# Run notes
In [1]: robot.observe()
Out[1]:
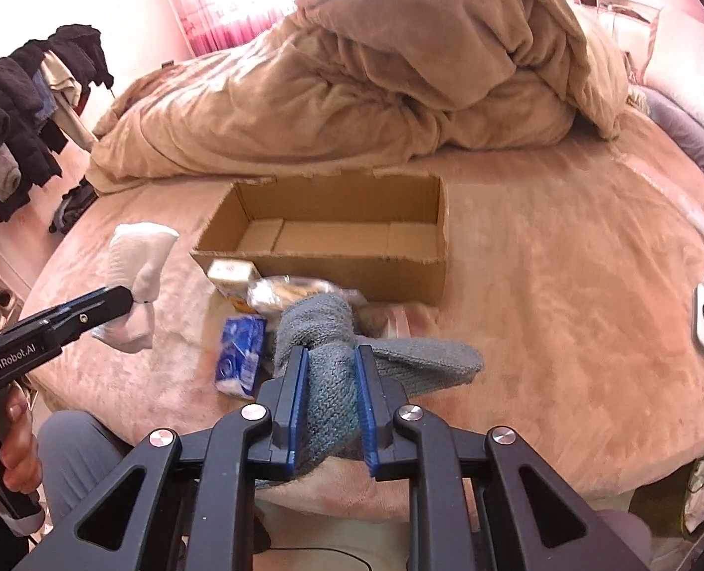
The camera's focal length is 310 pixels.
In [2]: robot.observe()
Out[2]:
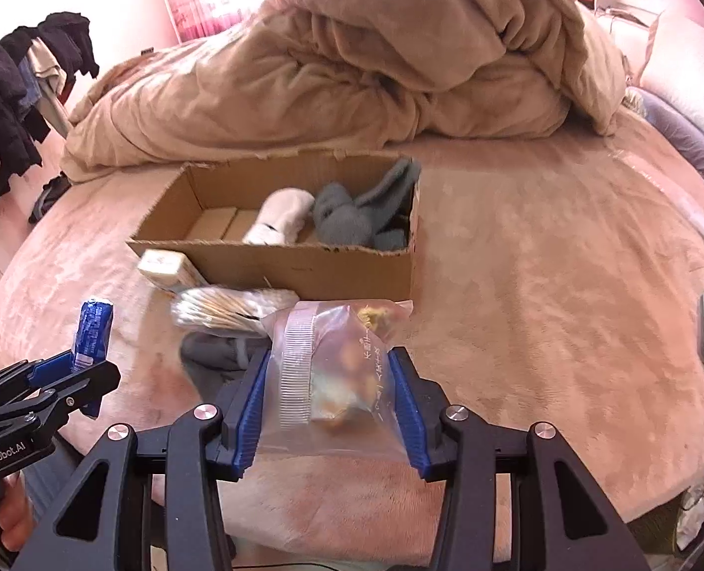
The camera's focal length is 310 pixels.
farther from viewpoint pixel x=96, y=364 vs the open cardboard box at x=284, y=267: The open cardboard box at x=284, y=267.
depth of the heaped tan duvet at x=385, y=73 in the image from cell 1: 36 centimeters.
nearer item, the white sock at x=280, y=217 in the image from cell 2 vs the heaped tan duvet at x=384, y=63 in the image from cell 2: The white sock.
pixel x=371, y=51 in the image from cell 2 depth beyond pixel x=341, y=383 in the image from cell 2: 21 centimeters.
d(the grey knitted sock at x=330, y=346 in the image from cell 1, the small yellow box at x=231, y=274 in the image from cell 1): 17 centimeters.
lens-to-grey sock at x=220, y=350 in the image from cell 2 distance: 20 centimeters.
